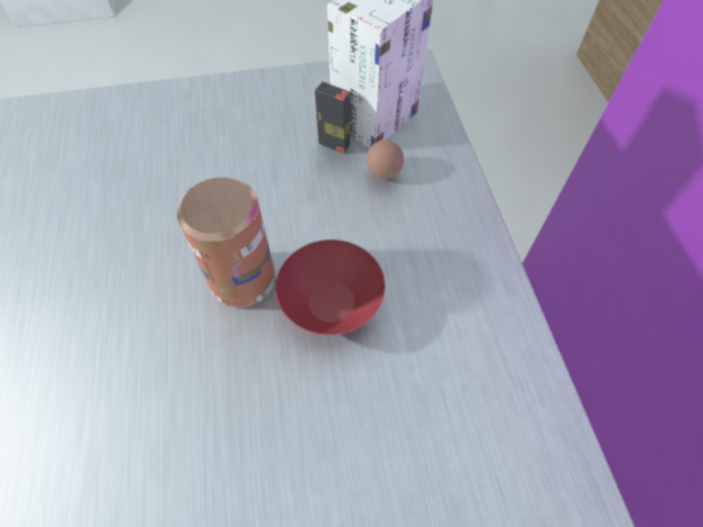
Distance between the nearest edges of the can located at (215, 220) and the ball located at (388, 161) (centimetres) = 15.2
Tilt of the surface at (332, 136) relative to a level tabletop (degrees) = 90
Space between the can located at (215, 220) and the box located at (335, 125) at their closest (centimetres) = 16.7
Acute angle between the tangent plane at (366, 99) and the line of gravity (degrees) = 0
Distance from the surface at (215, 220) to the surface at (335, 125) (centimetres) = 22.9
